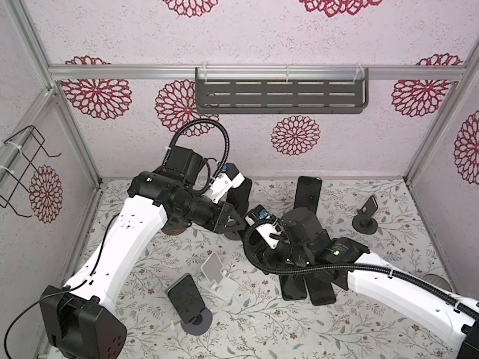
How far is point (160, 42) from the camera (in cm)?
89.9
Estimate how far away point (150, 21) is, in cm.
85.9
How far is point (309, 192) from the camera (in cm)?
99.9
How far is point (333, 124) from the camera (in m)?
1.117
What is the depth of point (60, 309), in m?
0.473
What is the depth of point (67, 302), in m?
0.485
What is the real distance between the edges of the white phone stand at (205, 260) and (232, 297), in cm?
15.1
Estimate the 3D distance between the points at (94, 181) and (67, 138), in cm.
20.6
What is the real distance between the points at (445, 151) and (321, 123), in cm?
41.5
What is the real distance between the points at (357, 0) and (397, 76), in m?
0.244
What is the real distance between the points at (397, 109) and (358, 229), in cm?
40.6
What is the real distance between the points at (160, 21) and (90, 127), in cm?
43.9
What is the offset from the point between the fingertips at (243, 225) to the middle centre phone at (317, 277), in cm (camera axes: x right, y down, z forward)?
13.2, 8.7, -15.4
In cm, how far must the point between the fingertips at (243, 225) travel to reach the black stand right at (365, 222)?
51.1
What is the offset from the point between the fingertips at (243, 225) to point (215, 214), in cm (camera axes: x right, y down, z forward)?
-5.9, -2.6, -8.1
